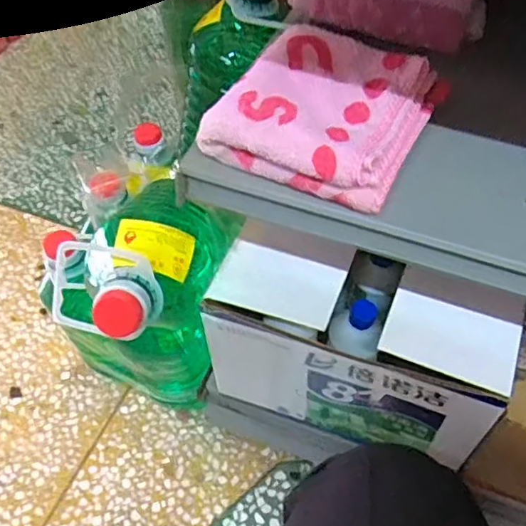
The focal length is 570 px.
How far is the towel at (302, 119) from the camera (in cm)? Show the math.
Endpoints: (207, 110), (397, 176)
Physical size ≈ 17.5 cm
Size in the image = √((397 − 207)² + (176 − 110)²) = 201 px
Distance = focal length × physical size / size in the image = 570 × 17.5 / 201 = 49.6 cm
